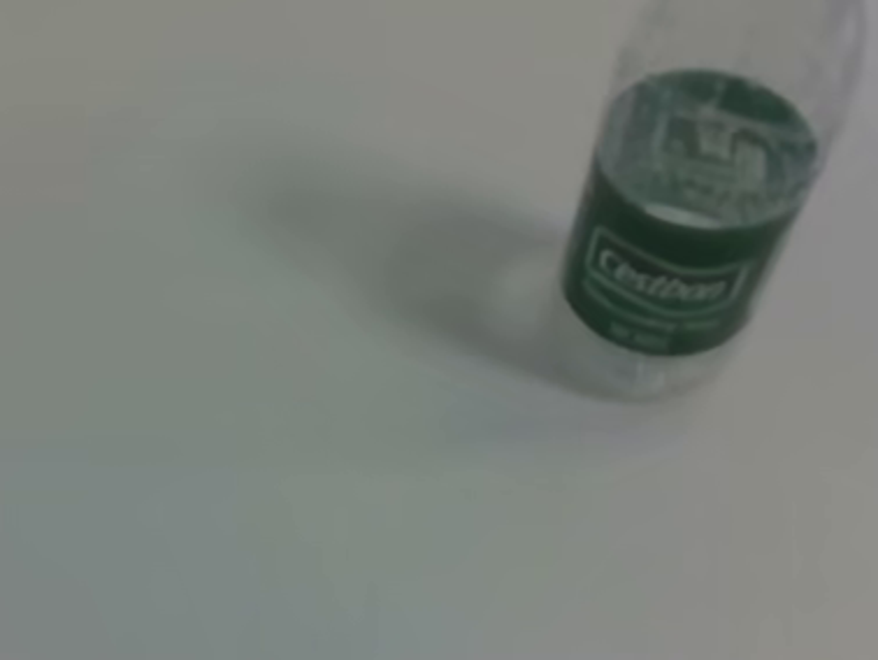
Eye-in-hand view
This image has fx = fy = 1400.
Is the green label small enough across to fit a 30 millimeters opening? No.
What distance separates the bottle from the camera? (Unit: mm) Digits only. 338
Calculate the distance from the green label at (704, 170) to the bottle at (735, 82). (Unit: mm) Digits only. 23
